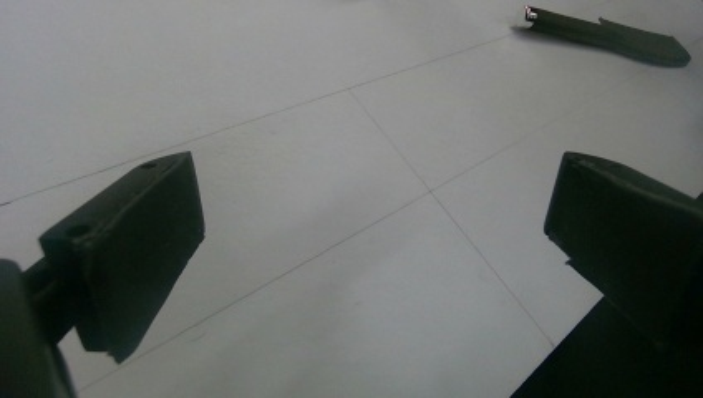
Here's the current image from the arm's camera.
[request] how far is point (624, 92) from the spot at (609, 38) in real life
(in centimeters) Round it. Leave out the unit.
[reply] 6
[request] how far away is the spot at (609, 38) from the camera in this shot
(in centimeters) Round it. Leave out the unit.
[reply] 35
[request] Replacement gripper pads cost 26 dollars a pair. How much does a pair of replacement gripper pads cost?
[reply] A pair of replacement gripper pads costs 26 dollars.
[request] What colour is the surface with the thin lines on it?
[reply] Light grey or white
[request] Need to know if point (665, 120) is further from the camera than point (251, 88).
[reply] Yes.
[request] How far away from the viewer does point (624, 92) sit (centimeters)? Round it. Leave out the unit.
[reply] 33
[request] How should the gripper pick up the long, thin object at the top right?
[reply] Line the jaws up across its narrow width and close them gently around the middle.
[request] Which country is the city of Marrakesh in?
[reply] Marrakesh is in Morocco.
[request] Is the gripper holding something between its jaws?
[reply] No, there is nothing between the jaws.
